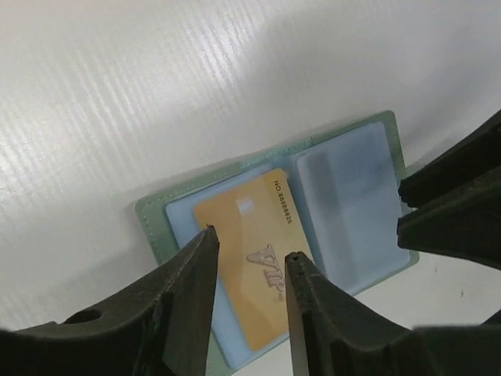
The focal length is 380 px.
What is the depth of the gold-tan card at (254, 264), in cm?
20.8
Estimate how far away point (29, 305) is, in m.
0.178
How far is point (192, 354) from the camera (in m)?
0.102
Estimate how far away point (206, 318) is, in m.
0.126
